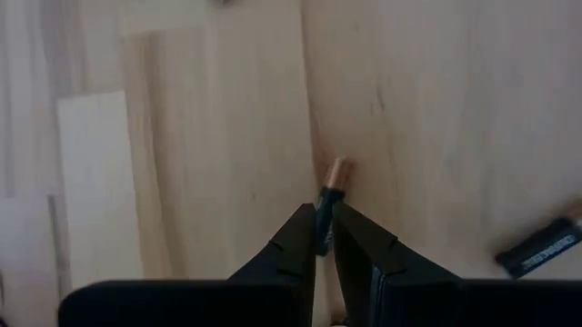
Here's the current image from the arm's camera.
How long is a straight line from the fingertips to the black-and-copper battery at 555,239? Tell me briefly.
approx 3.6 inches

